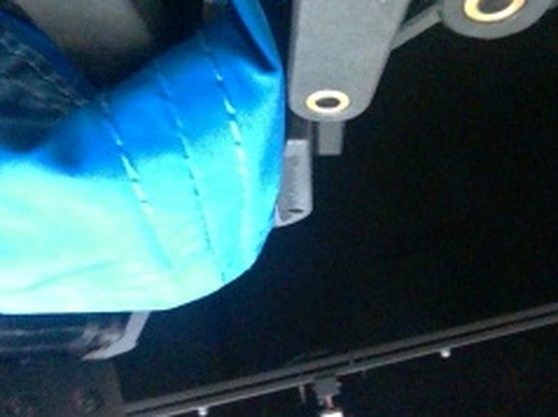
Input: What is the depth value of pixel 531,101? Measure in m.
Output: ~1.27 metres
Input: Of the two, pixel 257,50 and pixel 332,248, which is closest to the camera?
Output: pixel 257,50
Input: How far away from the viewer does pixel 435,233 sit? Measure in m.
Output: ~1.21 metres
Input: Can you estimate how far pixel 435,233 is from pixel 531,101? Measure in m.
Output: ~0.44 metres
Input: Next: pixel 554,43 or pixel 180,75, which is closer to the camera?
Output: pixel 180,75
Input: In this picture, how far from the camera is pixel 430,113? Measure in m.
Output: ~1.29 metres
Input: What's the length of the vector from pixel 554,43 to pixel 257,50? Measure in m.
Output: ~1.50 metres
